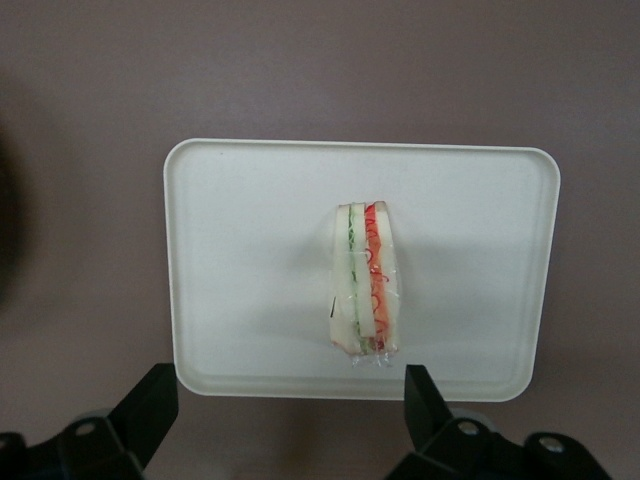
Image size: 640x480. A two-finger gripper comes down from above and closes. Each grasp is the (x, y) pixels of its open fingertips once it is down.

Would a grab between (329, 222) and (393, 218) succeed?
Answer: No

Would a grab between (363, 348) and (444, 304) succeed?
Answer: No

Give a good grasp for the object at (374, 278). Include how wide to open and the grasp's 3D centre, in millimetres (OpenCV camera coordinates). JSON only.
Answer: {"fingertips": [[315, 306], [419, 320]], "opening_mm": 89, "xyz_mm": [38, 57, 326]}

